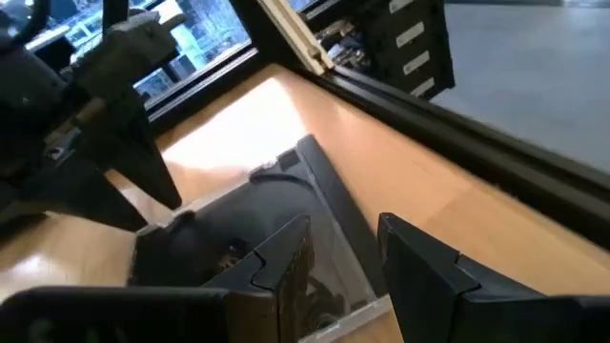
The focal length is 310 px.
real distance the surface at 221,62 to the surface at 351,73	20 centimeters
depth of the surface at 221,62	41 centimeters
distance from camera to the surface at 404,305	8 centimeters
which farther the surface at 88,72 vs the surface at 351,73	The surface at 351,73
depth separation the surface at 135,114 to the surface at 278,86	17 centimeters
the surface at 268,133 distance to camera	28 centimeters
the surface at 88,72 distance from the surface at 268,133	15 centimeters
